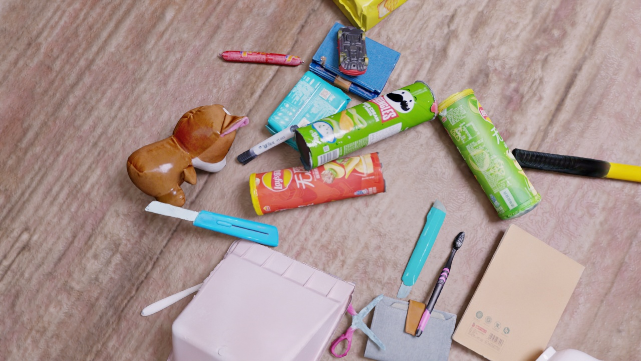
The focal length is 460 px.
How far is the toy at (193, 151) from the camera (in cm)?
75.0
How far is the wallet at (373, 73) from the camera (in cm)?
80.3
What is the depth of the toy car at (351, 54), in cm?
77.0
